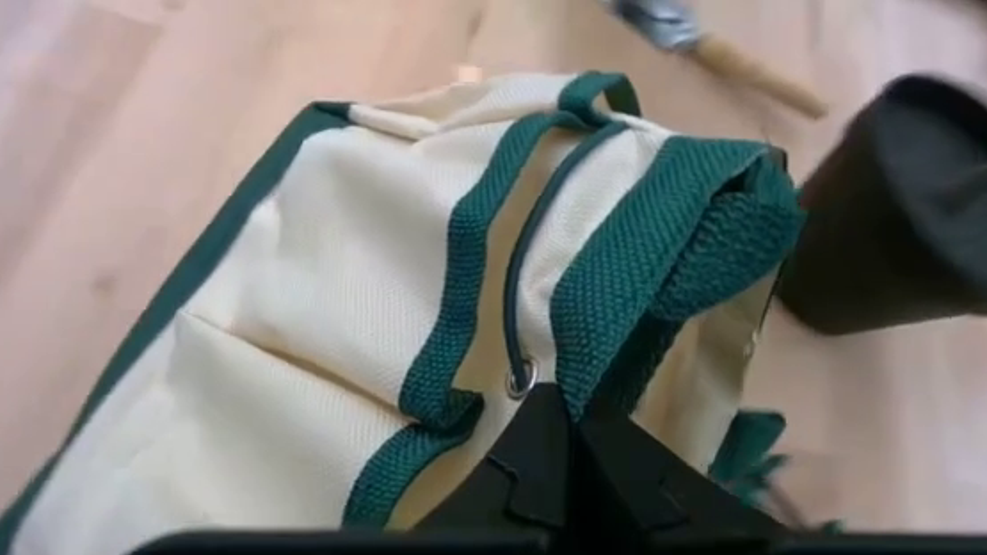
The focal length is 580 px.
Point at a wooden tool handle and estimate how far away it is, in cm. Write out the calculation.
Position in the image: (715, 52)
Endpoints: (696, 45), (828, 111)
Span in the image = √((828 − 696)² + (111 − 45)²) = 148 px
True span ≈ 9.5 cm
Distance = focal length × true span ÷ span in the image = 580 × 9.5 ÷ 148 = 37.2 cm
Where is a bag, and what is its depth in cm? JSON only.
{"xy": [477, 239], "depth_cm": 13.1}
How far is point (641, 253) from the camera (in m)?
0.106
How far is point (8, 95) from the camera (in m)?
0.229
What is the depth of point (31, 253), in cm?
21.0
